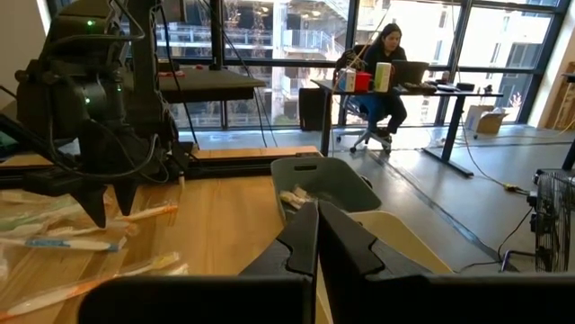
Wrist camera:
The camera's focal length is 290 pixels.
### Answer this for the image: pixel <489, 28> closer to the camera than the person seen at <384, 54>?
no

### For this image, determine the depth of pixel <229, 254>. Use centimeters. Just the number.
42.1

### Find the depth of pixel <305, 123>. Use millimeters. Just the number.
3585

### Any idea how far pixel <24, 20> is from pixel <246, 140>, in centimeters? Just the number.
229.8

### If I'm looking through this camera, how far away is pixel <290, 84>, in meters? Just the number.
3.612

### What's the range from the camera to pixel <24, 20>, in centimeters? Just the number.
259.6

